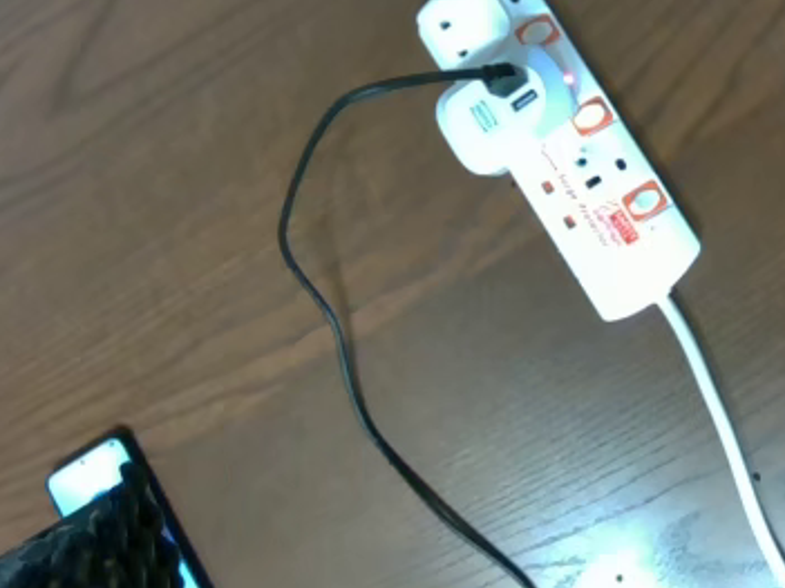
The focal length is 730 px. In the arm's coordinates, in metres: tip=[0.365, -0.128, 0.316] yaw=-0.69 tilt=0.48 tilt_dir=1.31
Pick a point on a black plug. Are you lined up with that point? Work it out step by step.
Black plug: pixel (511, 81)
Where the gripper would land: (626, 321)
Error right in the image ≈ -0.053 m
Error up in the image ≈ 0.122 m
Image right, in the arm's axes = (cos(yaw), sin(yaw)) = (cos(-0.69), sin(-0.69)) = (0.771, -0.637)
Image up, in the arm's axes = (-sin(yaw), cos(yaw)) = (0.637, 0.771)
Move = error right × image right + error up × image up = -0.053 × (0.771, -0.637) + 0.122 × (0.637, 0.771) = (0.037, 0.128) m
Goal = tip + move = (0.365, -0.128) + (0.037, 0.128) = (0.402, 0.000) m
Length of the move = √(0.037² + 0.128²) = 0.133 m
Lined up (within 0.02 m)? 0.133 ≥ 0.02, so no
